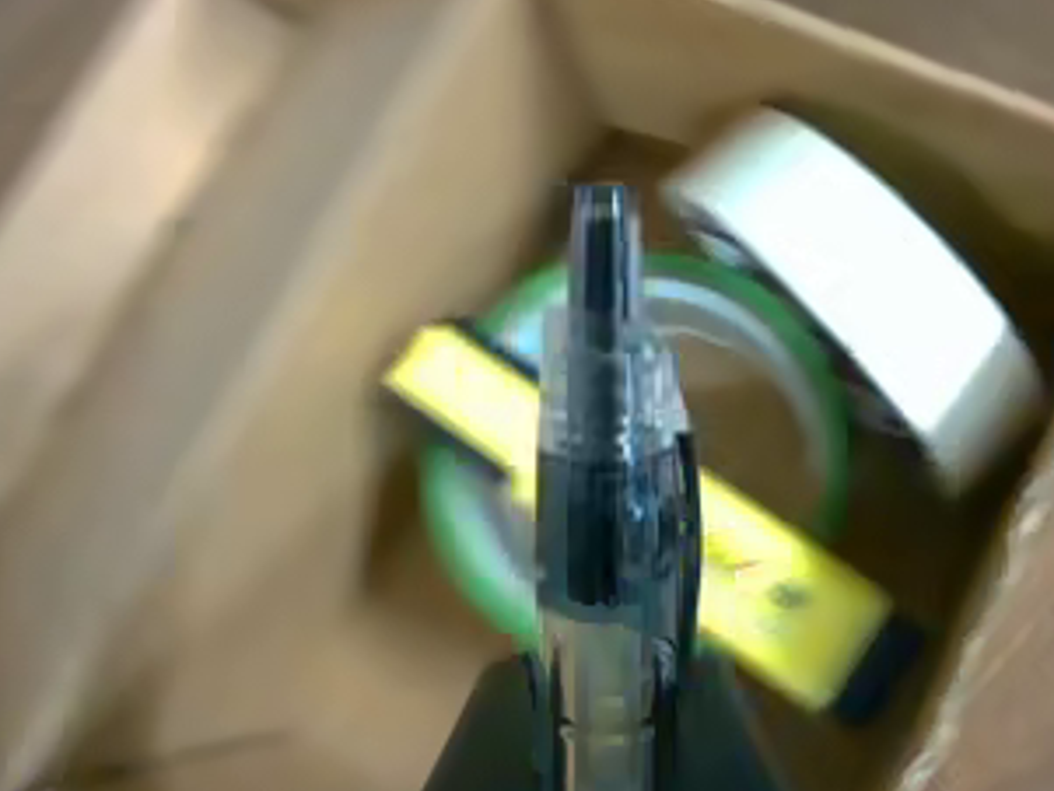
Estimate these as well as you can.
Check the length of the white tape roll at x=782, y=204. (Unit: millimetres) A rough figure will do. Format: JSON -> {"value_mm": 83}
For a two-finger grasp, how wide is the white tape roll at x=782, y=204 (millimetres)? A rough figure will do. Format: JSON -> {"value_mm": 27}
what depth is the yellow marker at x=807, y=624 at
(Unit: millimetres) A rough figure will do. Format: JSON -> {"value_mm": 221}
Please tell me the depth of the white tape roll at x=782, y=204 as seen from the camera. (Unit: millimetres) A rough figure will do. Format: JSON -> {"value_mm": 217}
